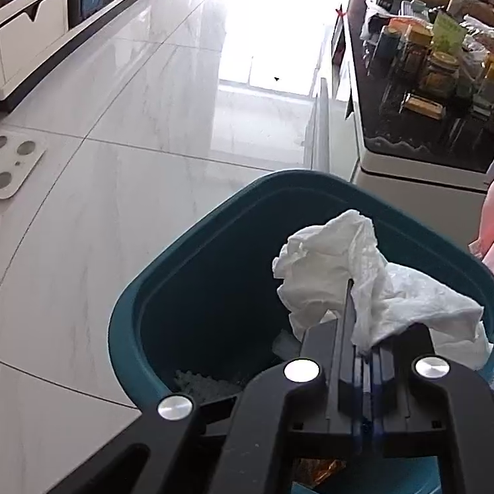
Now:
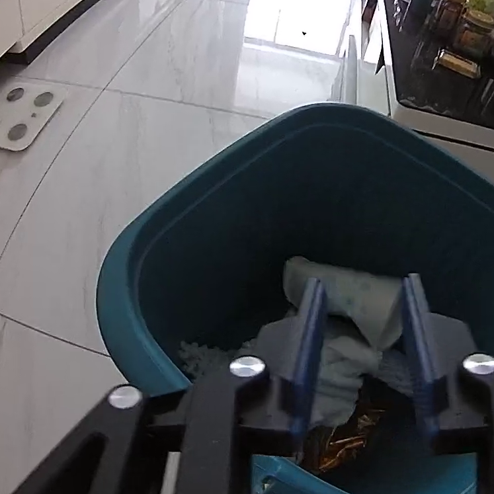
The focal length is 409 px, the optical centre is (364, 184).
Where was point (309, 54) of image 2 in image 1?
[283, 95]
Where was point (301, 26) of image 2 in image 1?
[274, 71]
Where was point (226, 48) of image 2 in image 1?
[200, 95]
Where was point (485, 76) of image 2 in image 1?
[451, 116]
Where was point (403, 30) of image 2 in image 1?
[371, 74]
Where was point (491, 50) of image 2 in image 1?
[456, 90]
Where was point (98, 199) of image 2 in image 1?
[83, 247]
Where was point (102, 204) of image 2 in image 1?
[88, 252]
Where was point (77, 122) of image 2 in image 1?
[59, 170]
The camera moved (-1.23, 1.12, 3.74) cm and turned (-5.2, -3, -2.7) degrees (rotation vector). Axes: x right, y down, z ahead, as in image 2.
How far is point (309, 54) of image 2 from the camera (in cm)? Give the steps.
In image 1: (283, 95)
Lens distortion: too large to triangulate
Depth ≈ 152.9 cm
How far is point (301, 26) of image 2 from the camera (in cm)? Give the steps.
In image 1: (274, 71)
Lens distortion: too large to triangulate
Depth ≈ 167.0 cm
